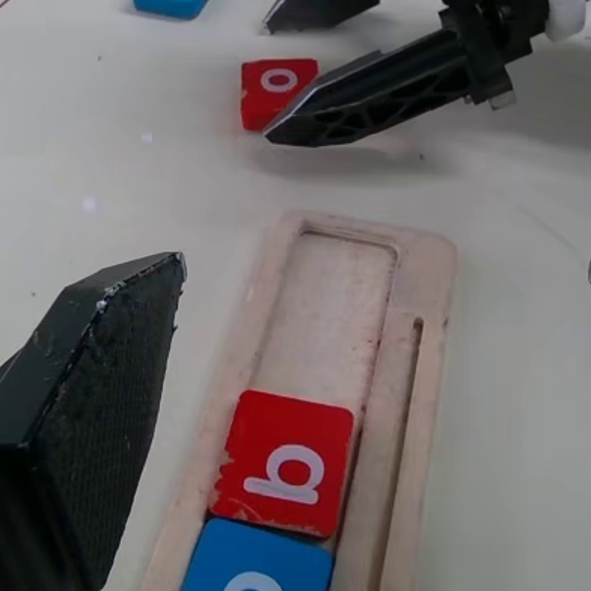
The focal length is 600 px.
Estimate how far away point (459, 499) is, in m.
0.152
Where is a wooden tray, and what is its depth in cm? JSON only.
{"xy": [342, 318], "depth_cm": 18.1}
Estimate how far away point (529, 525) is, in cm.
14.8
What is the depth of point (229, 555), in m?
0.135
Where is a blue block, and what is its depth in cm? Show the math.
Position in the image: (235, 557)
Edges: (193, 554), (330, 554)
Span in pixels = 330 - 193 = 137 px
True span ≈ 3.1 cm
Distance = focal length × true span / span in pixels = 600 × 3.1 / 137 = 13.6 cm
